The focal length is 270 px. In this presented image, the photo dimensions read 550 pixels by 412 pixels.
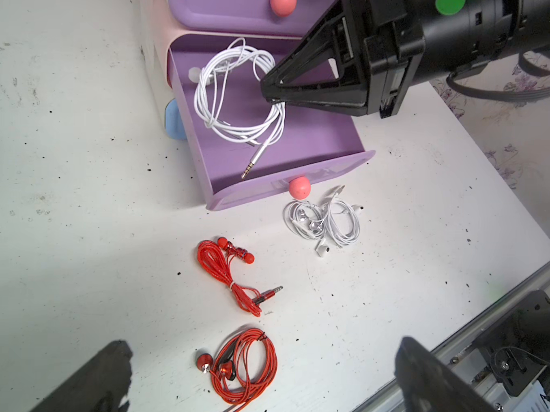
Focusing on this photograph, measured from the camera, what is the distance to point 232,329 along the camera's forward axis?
0.956 ft

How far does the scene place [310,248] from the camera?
367 mm

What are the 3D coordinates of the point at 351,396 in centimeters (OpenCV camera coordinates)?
(8.2, 19.4, 30.8)

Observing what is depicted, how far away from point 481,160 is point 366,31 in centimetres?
59.9

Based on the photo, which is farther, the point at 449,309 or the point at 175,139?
the point at 449,309

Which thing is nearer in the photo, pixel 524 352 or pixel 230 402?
pixel 230 402

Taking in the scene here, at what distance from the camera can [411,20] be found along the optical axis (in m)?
0.15

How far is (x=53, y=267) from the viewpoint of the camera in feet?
0.84

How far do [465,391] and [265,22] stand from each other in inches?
11.35

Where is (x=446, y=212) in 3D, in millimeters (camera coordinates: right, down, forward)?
(304, 9, 502)

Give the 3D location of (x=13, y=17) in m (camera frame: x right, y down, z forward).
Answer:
(-0.363, -0.246, 0.354)

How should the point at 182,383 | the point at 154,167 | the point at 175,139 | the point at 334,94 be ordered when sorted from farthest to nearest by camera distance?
1. the point at 175,139
2. the point at 154,167
3. the point at 182,383
4. the point at 334,94

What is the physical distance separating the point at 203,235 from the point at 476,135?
2.440 ft

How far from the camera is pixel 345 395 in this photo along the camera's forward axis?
0.31m

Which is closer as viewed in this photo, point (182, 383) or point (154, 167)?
point (182, 383)

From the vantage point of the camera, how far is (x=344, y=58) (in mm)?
185

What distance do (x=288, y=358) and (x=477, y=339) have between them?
0.943 ft

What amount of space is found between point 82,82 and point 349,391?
487 mm

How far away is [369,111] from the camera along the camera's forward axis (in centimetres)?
19.4

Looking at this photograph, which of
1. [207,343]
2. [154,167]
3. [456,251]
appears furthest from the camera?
[456,251]

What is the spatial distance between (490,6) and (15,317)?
402 mm

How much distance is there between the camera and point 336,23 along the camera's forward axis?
184 millimetres

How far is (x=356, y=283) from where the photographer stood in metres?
0.37
